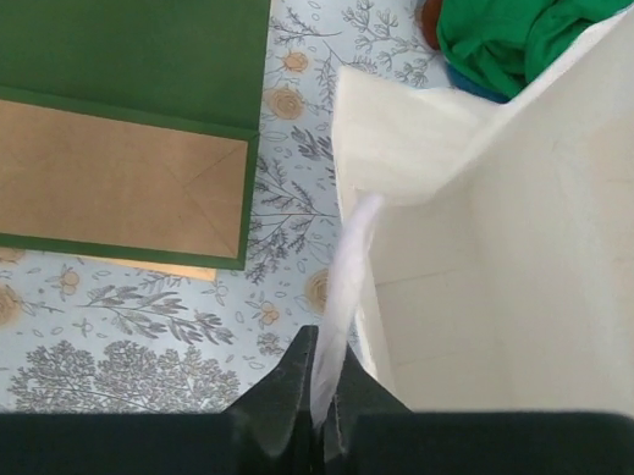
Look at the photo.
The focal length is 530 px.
> Which of the surface at (164,112) and the surface at (122,438) is at the front, depth-wise?
The surface at (122,438)
> Camera distance of the surface at (25,158)?
14.4 in
> What's the depth to the surface at (138,330)?
15.0 in
> How far does the surface at (47,158) lie from the point of view of this shot?
14.6 in
> Checking: how far is the surface at (282,423) from my camera right now?
3.0 in
> what is distance of the surface at (44,120) to the camera
14.6 in
> Q: distance between the surface at (122,438) and the surface at (25,158)?
15.3 in
